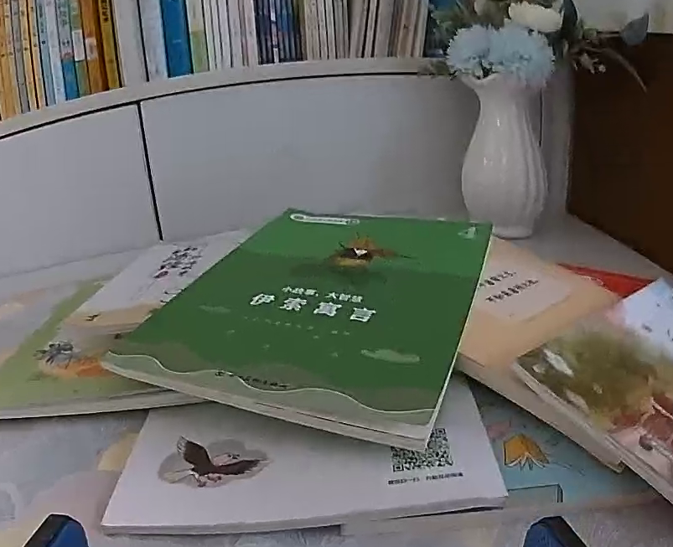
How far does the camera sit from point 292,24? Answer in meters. It's about 0.594 m away.
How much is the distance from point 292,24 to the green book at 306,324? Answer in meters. Just about 0.476 m.
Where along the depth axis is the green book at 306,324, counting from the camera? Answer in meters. The camera is 0.262 m from the green book at 306,324.
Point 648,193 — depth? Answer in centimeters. Point 648,193 sits about 48.7 cm away.
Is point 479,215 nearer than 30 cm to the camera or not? No.
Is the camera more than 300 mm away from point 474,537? No.
